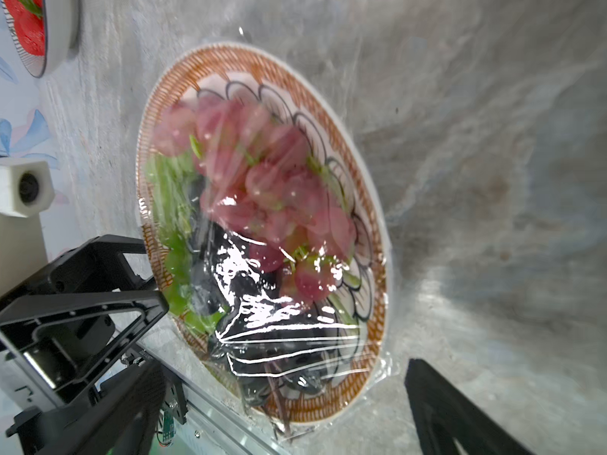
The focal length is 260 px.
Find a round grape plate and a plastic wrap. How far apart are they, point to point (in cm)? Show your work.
Round grape plate: at (226, 70), depth: about 12.2 cm
Plastic wrap: at (261, 211), depth: about 11.4 cm
Offset in the image plane: about 6.5 cm
Depth offset = 12.2 - 11.4 = 0.8 cm
Distance = sqrt(offset in the image plane^2 + depth offset^2) = sqrt(6.5^2 + 0.8^2) = 6.5 cm
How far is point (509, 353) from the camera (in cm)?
10.8
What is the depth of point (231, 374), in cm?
17.2
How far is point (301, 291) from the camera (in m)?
0.120
